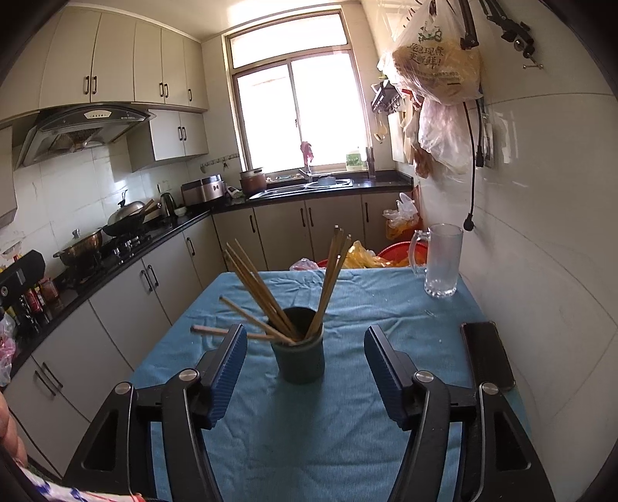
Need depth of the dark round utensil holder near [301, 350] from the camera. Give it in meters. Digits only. 0.296
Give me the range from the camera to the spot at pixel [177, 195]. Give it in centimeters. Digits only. 194.2
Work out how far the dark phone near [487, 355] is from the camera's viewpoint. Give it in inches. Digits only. 11.3
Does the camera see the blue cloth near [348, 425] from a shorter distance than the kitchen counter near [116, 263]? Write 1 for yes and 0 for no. 1
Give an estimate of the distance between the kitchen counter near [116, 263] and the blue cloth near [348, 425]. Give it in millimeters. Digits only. 1206
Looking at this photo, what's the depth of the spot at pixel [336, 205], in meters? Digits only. 1.474
